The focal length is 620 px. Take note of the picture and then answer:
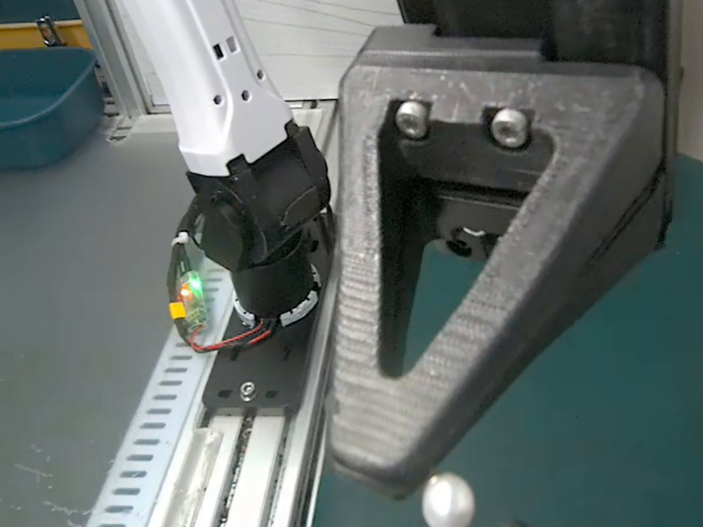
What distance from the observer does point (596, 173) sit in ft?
0.36

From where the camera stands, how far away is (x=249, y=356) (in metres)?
0.48

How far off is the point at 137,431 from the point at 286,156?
21.5 cm

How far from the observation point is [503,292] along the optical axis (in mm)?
109

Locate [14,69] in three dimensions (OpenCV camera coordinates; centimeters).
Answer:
(-48.0, -26.2, 89.4)

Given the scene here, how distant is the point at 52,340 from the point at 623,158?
1.712ft

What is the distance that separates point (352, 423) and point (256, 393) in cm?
35.8

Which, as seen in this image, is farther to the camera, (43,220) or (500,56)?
(43,220)

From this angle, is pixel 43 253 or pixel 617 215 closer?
pixel 617 215

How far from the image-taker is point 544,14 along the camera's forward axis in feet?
0.40

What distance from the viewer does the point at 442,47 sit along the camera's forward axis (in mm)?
135

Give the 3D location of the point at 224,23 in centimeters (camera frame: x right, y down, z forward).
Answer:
(-7.4, -13.3, 36.1)

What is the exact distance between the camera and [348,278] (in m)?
0.12

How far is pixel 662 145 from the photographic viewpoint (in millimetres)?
120

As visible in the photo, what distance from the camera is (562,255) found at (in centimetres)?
10.9

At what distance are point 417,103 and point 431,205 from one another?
23 mm

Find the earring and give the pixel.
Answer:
[449, 503]

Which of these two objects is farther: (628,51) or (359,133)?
(359,133)
